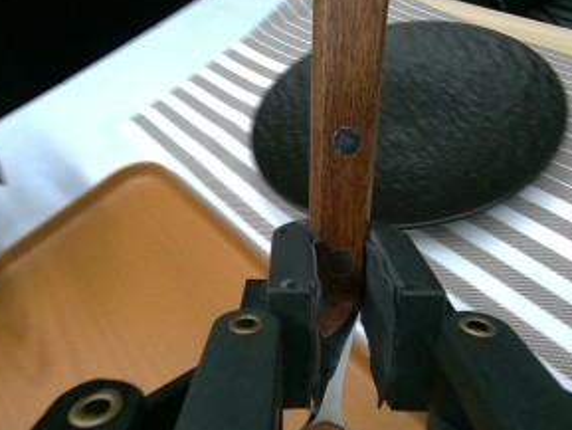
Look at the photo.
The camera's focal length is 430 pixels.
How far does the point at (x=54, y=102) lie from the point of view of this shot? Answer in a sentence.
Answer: The photo places the point at (x=54, y=102) at a depth of 46 centimetres.
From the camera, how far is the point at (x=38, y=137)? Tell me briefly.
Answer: The point at (x=38, y=137) sits 43 centimetres from the camera.
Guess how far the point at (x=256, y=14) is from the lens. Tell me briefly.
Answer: The point at (x=256, y=14) sits 47 centimetres from the camera.
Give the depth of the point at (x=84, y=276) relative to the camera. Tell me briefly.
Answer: The camera depth at the point at (x=84, y=276) is 30 centimetres.
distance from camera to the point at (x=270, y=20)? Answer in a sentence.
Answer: The estimated depth of the point at (x=270, y=20) from the camera is 45 centimetres.
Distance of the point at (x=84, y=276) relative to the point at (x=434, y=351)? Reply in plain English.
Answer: Straight-line distance, the point at (x=434, y=351) to the point at (x=84, y=276): 28 centimetres.
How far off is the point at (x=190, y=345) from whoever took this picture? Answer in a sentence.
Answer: The point at (x=190, y=345) has a depth from the camera of 24 centimetres.
